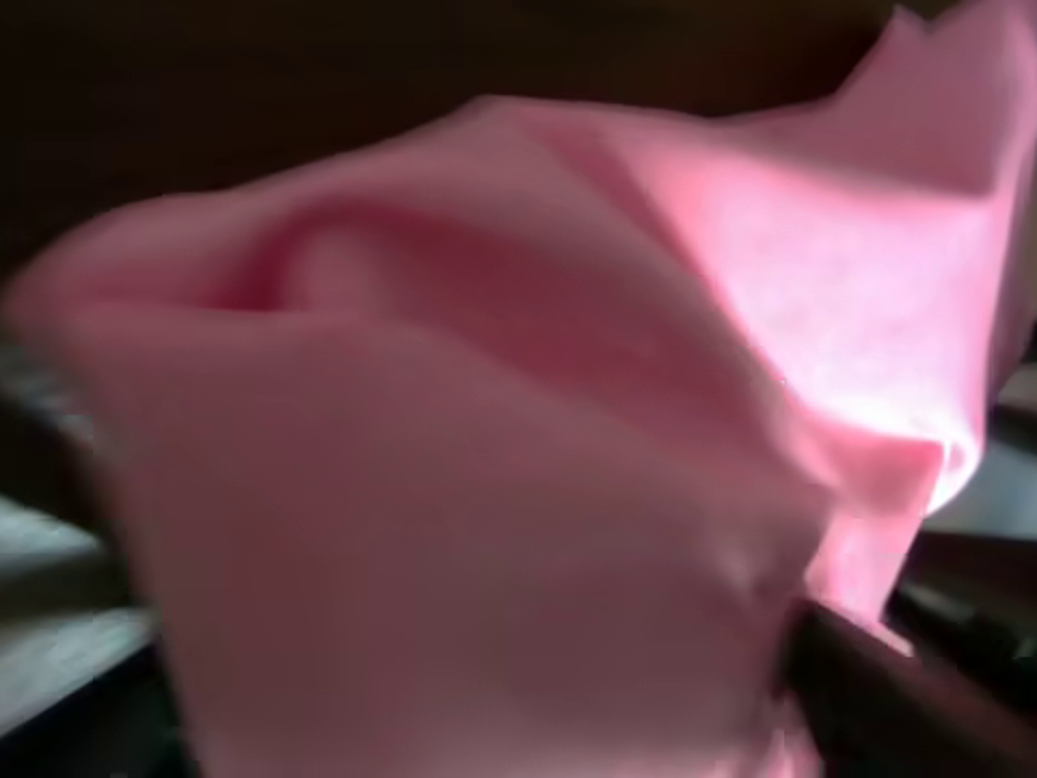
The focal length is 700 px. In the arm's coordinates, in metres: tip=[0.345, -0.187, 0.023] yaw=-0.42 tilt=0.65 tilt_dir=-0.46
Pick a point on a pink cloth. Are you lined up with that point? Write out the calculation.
Pink cloth: pixel (530, 433)
Where the gripper would land if it went straight down: (506, 638)
Error right in the picture ≈ 0.010 m
Error up in the picture ≈ 0.025 m
Picture right, in the arm's axes = (cos(yaw), sin(yaw)) = (cos(-0.42), sin(-0.42)) = (0.913, -0.408)
Picture up, in the arm's axes = (-sin(yaw), cos(yaw)) = (0.408, 0.913)
Move = error right · picture right + error up · picture up = 0.010 · (0.913, -0.408) + 0.025 · (0.408, 0.913) = (0.019, 0.019) m
Target = tip + move = (0.345, -0.187) + (0.019, 0.019) = (0.364, -0.168) m
Length of the move = √(0.019² + 0.019²) = 0.027 m
Lined up (within 0.02 m)? 0.027 ≥ 0.02, so no
